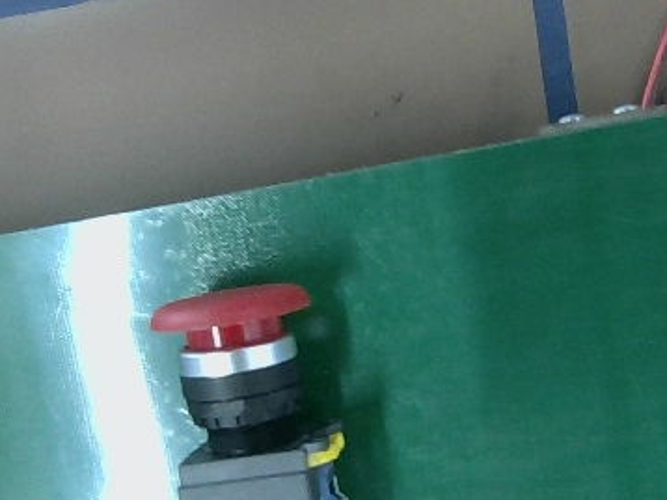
(1) length the red-capped button please
Write numbers in words.
Solution: Four centimetres
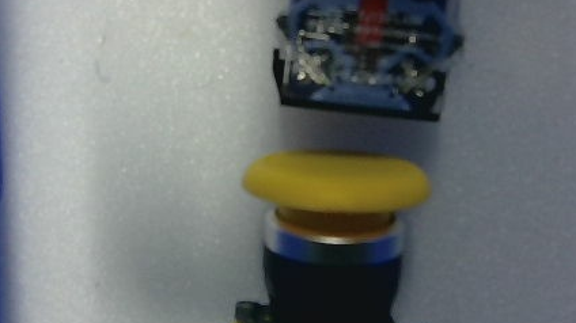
(2) length the yellow cap please
Write numbers in words.
Solution: Four centimetres
